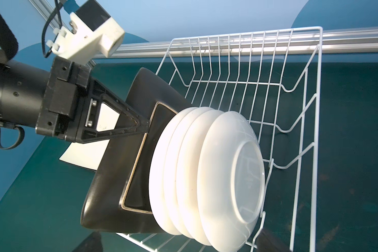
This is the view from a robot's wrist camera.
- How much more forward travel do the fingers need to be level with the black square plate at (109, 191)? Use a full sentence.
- Along the gripper's pointing direction, the black square plate at (109, 191) lies ahead of the fingertips by 103 millimetres.
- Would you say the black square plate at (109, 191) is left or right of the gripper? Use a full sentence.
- Aligning the TCP with the black square plate at (109, 191) requires a shift to the left.
